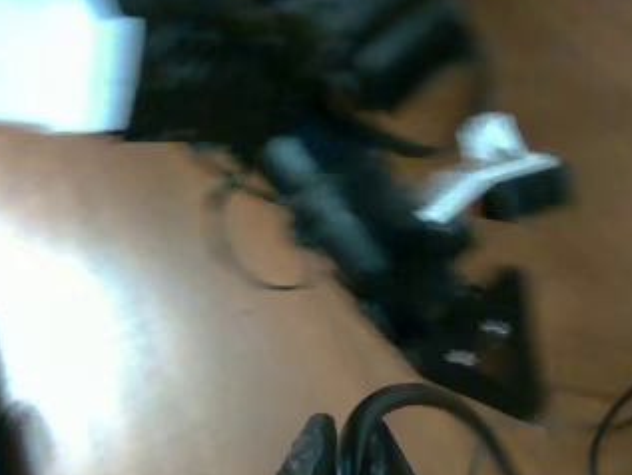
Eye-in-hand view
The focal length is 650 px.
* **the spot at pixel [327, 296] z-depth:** 516 mm
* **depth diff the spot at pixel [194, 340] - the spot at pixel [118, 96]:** 295 mm
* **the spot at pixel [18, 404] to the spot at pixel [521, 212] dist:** 436 mm
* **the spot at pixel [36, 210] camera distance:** 657 mm
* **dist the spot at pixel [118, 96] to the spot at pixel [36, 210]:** 468 mm
